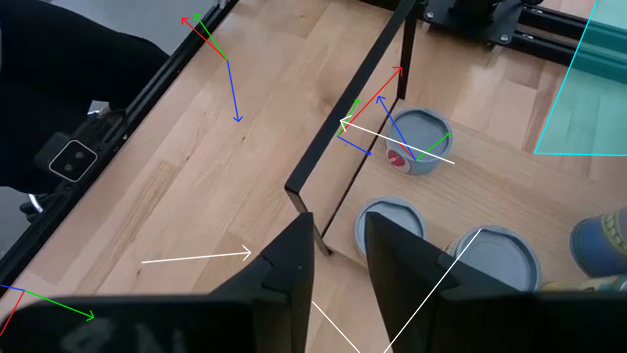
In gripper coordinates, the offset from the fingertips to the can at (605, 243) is 10 inches to the right, 4 inches down and 5 inches forward.
